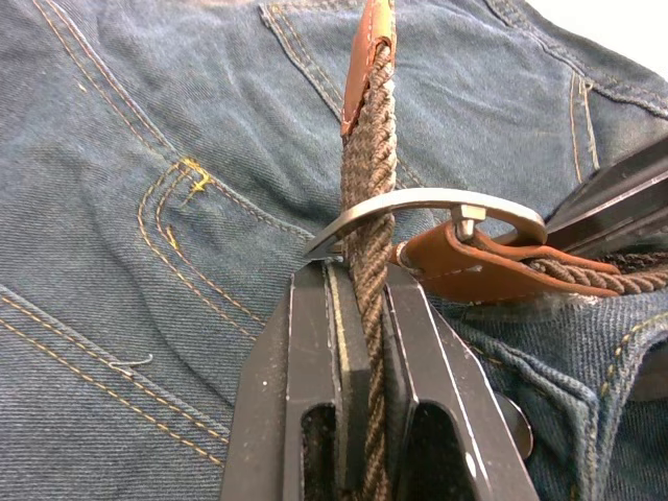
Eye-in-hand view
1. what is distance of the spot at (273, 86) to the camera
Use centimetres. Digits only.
19.8
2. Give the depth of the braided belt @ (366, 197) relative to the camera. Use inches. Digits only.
3.0
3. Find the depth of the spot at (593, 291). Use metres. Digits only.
0.085
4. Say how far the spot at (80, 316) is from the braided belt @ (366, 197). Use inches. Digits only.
4.4
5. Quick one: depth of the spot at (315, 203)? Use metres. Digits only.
0.164
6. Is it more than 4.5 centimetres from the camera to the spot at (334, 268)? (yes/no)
Yes.
